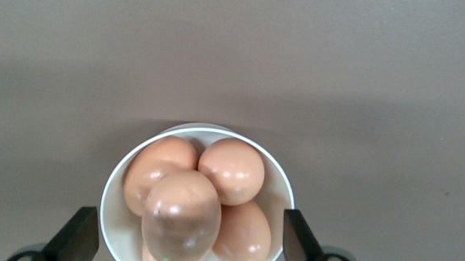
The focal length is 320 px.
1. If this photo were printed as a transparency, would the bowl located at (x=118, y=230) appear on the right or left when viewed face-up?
left
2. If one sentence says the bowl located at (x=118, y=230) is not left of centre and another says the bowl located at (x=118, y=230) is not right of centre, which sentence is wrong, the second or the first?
the first
